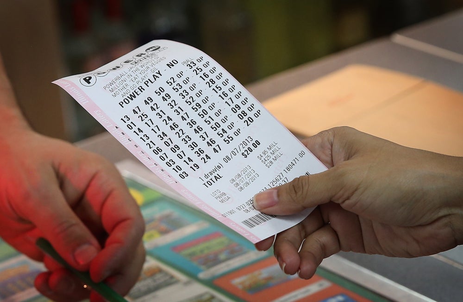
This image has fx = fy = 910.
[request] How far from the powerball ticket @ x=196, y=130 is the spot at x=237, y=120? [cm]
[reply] 2.9 cm
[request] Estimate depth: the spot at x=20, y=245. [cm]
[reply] 66.3 cm
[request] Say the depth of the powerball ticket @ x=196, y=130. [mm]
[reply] 555 mm
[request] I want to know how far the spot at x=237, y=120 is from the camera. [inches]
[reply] 22.3 in
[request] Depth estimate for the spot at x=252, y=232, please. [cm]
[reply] 55.2 cm
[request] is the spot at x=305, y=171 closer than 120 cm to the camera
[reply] yes
